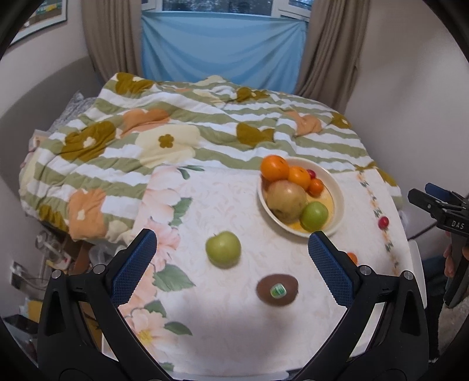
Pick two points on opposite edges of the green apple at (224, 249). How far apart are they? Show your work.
True size ≈ 5.3 cm
Opposite edges: (208, 258), (240, 242)
Size in the image = sqrt((240 - 208)^2 + (258 - 242)^2) = 36 px
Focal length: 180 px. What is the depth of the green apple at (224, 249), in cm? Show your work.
Distance from the camera = focal length * true size / size in the image = 180 * 5.3 / 36 = 26.5 cm
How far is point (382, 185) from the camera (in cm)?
41.3
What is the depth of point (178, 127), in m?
0.736
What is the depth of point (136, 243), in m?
0.084
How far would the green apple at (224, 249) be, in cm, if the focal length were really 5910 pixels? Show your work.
Distance from the camera = focal length * true size / size in the image = 5910 * 5.3 / 36 = 870.1 cm
